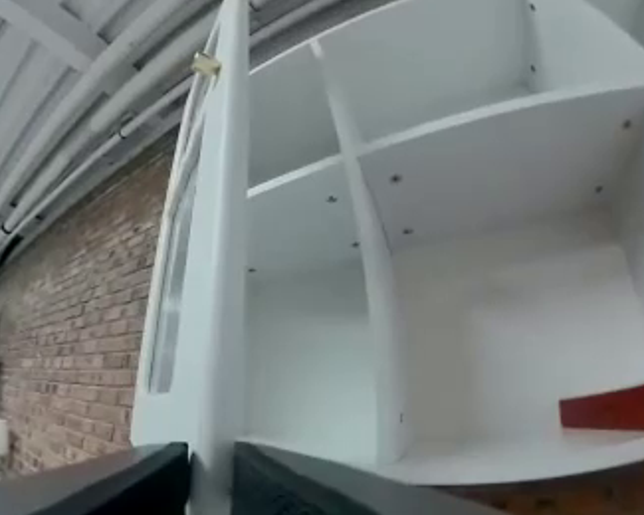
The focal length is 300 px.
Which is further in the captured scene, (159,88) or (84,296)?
(159,88)

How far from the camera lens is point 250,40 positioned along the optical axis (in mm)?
984

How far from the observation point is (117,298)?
879mm

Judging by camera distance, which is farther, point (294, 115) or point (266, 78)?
point (294, 115)

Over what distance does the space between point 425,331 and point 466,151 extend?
0.259m

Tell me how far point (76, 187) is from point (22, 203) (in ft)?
1.570

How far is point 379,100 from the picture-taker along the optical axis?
0.609 m

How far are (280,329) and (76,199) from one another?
6.019 feet

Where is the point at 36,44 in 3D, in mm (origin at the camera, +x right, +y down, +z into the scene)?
(-1307, -1206, 925)

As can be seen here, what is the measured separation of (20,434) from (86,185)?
149.1 cm

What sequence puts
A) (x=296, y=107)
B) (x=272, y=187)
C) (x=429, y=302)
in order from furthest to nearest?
(x=296, y=107)
(x=429, y=302)
(x=272, y=187)

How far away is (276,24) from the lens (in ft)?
3.140

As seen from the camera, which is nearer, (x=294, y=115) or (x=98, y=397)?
(x=294, y=115)

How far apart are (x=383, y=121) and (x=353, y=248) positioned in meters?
0.315

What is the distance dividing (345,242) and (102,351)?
0.896 metres

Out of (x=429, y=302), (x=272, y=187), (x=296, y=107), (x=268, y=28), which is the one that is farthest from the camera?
(x=268, y=28)

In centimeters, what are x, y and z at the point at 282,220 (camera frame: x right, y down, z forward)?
(-5.5, -5.3, 43.7)

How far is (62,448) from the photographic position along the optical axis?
0.660 meters

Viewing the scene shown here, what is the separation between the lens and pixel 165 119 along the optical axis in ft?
4.001

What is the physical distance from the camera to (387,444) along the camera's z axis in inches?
8.20

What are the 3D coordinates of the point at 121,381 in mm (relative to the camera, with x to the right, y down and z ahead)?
(-582, 376, 708)

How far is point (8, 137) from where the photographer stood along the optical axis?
125.9 centimetres

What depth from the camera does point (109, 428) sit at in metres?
0.642
